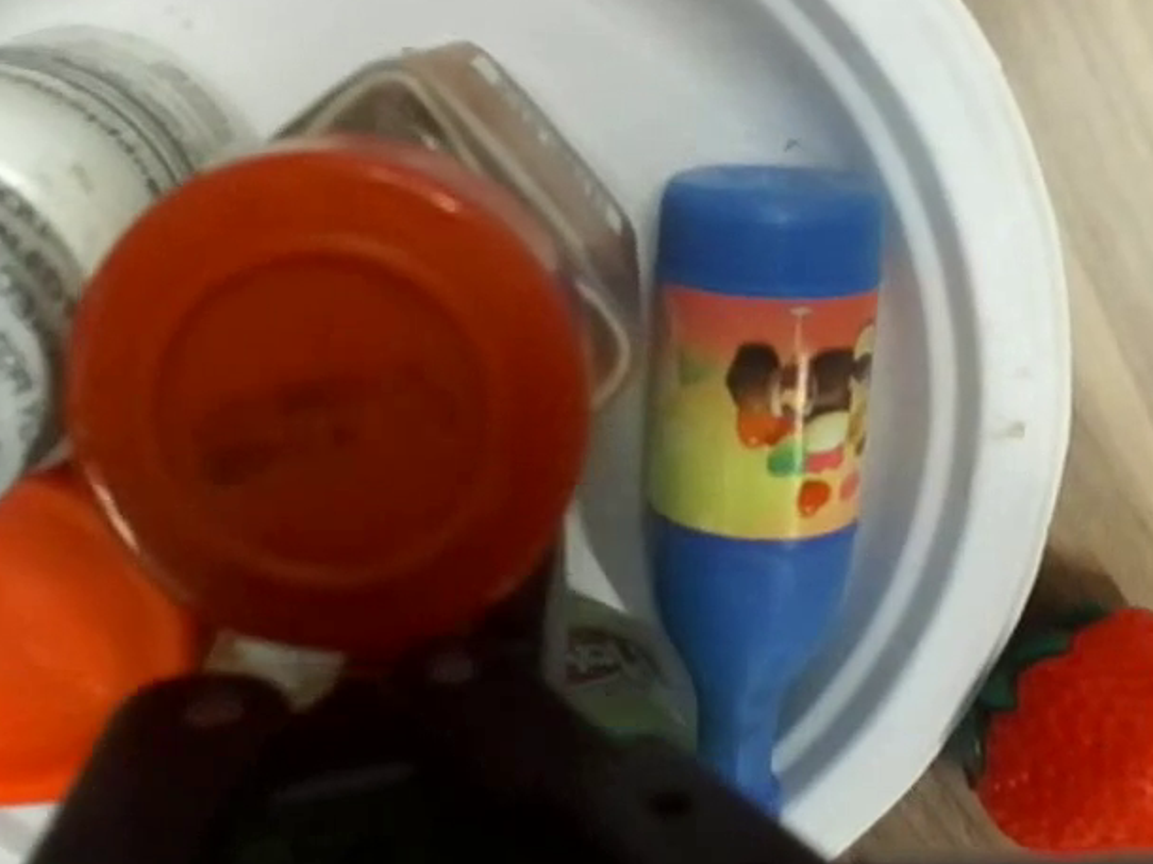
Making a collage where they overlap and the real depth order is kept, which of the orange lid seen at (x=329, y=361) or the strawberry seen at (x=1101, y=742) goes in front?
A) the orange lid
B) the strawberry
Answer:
A
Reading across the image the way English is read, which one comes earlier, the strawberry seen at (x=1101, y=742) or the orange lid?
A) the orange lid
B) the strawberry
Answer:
A
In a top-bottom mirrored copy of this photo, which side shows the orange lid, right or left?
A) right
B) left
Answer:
B
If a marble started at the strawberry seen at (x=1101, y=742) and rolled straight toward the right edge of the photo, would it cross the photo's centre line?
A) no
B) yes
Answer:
A
